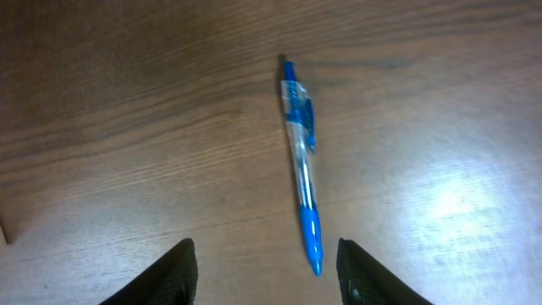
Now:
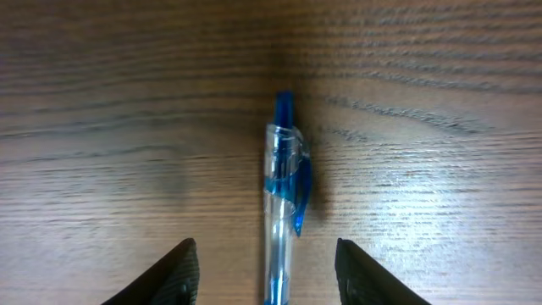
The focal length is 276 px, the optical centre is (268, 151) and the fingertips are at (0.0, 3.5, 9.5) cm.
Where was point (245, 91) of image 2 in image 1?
[267, 68]
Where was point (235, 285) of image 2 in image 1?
[280, 204]
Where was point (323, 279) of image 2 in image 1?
[338, 186]
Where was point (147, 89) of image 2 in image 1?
[212, 78]
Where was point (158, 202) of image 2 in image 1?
[223, 151]
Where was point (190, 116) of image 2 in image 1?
[237, 90]
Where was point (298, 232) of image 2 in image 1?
[313, 150]
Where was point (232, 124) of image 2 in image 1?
[263, 90]
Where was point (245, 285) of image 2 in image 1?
[286, 203]
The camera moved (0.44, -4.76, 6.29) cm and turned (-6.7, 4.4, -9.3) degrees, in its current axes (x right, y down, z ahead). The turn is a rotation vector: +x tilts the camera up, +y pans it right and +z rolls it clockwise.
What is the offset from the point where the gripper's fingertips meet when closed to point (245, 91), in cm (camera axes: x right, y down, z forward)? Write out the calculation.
Same point in image 1: (267, 68)
Lens distortion: small
Corrected for the turn = (267, 68) rotated by (6.7, -4.4, 9.3) degrees = (262, 31)
Parallax in y = 31 - 91 = -60 px
Pixels from centre = 31 - 151 = -120 px
Depth = (focal length * move down - pixels from centre * move ahead) / parallax = (276 * (-4.76) - (-120) * 6.29) / (-60) = (-1313.76 - (-754.8)) / (-60) = -558.96 / (-60) = 9.3 cm
Right of the camera = (x - centre x) * depth / focal length = (245 - 268) * 9.3 / 276 = -0.8 cm
Down from the camera = (y - centre y) * depth / focal length = (91 - 151) * 9.3 / 276 = -2.0 cm
From the fingertips = (right, down, depth) - fingertips = (-0.8, -2.0, 9.3) - (0.0, 3.5, 9.5) = (-0.8, -5.5, -0.2) cm
Between the fingers? no
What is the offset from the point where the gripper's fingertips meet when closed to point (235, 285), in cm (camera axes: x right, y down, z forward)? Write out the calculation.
Same point in image 1: (280, 204)
Lens distortion: small
Corrected for the turn = (280, 204) rotated by (6.7, -4.4, 9.3) degrees = (253, 171)
Parallax in y = 171 - 285 = -114 px
Pixels from centre = 171 - 151 = 20 px
Depth = (focal length * move down - pixels from centre * move ahead) / parallax = (276 * (-4.76) - 20 * 6.29) / (-114) = (-1313.76 - 125.8) / (-114) = -1439.56 / (-114) = 12.6 cm
Right of the camera = (x - centre x) * depth / focal length = (235 - 268) * 12.6 / 276 = -1.5 cm
Down from the camera = (y - centre y) * depth / focal length = (285 - 151) * 12.6 / 276 = 6.1 cm
From the fingertips = (right, down, depth) - fingertips = (-1.5, 6.1, 12.6) - (0.0, 3.5, 9.5) = (-1.5, 2.6, 3.1) cm
Between the fingers? no
